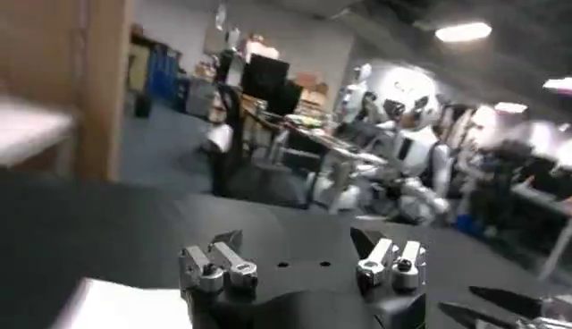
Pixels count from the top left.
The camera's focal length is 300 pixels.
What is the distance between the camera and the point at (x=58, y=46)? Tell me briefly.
Its depth is about 111.0 centimetres.
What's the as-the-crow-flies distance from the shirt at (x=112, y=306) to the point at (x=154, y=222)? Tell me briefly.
About 18.4 centimetres, straight-line.
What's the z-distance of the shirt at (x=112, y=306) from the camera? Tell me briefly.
That's 30.0 centimetres.
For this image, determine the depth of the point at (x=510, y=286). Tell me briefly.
I'd say 61.1 centimetres.
